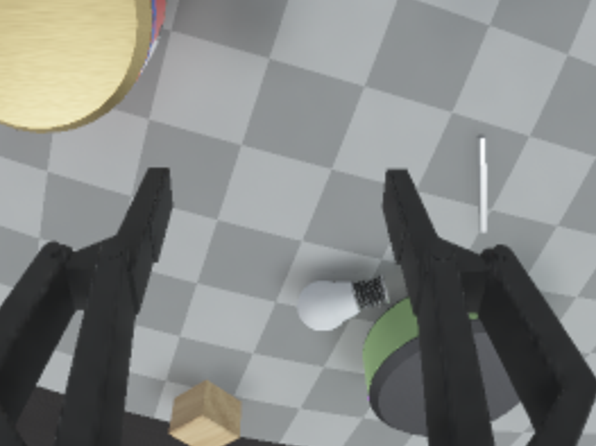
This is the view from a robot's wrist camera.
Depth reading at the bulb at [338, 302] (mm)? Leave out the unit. 259
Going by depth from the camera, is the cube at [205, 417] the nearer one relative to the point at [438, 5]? No
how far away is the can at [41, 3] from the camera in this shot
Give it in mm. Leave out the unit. 164
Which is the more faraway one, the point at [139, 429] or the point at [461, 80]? point at [139, 429]
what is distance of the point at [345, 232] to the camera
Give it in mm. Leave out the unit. 260
